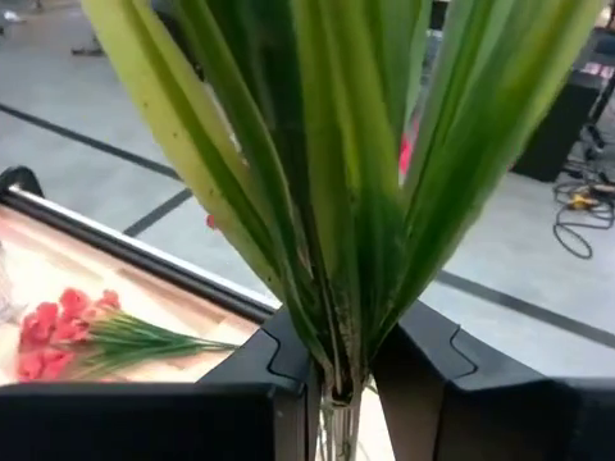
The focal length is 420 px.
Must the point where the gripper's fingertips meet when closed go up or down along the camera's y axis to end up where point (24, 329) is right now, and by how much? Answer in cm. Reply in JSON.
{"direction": "down", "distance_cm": 9.1}

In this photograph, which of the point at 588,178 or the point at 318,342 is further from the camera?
the point at 588,178

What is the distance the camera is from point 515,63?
0.196ft

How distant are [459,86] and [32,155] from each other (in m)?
2.724

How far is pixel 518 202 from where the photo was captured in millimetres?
2197

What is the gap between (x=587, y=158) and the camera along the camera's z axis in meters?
2.533

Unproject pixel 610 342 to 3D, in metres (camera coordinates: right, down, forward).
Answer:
(1.135, 0.420, 1.526)

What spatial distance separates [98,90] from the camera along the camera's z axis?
293.1 cm

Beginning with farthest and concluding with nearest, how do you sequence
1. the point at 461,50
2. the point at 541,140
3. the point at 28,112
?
the point at 28,112
the point at 541,140
the point at 461,50

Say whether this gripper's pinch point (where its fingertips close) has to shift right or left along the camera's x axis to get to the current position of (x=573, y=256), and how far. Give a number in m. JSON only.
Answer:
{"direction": "right", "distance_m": 1.215}

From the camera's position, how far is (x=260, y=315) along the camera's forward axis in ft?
1.656

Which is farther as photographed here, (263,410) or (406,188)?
(406,188)

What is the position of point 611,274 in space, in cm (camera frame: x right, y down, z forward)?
(135.0, 19.6, 180.6)

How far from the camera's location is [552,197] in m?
2.240

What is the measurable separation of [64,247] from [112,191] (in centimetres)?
161.4

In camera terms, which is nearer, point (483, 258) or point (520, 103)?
point (520, 103)

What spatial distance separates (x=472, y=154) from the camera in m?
0.066

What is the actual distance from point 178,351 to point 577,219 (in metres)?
2.244

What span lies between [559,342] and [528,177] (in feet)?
3.914

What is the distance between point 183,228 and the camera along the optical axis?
1866mm

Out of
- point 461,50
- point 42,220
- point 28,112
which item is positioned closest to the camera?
point 461,50

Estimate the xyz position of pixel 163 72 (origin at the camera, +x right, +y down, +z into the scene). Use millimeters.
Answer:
(-21, -23, 61)

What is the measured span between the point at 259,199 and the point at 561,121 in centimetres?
252.5

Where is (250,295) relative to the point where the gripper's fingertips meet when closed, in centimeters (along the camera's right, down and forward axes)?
(-8.4, 6.4, 41.4)

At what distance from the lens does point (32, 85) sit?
2941 millimetres

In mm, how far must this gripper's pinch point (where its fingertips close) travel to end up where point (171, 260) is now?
494

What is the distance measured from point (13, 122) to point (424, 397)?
316.5 centimetres
